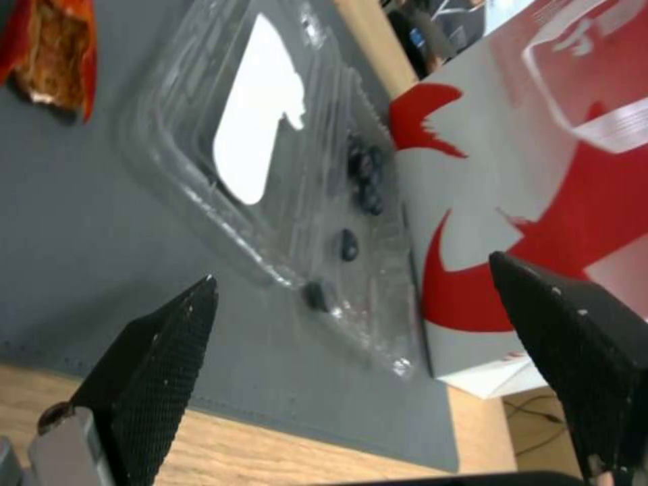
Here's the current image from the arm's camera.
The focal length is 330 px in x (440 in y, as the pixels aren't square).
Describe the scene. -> A gripper with two black fingers is over a dark grey mat on a light wooden surface. On the mat are a clear plastic container with a few small dark pieces and a torn-looking red item with a brown inside. A red and white printed package stands to the right.
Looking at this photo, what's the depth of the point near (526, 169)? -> 31.4 cm
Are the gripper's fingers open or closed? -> Open
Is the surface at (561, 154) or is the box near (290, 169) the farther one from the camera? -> the surface at (561, 154)
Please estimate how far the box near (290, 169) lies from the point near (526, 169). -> 24.5 cm
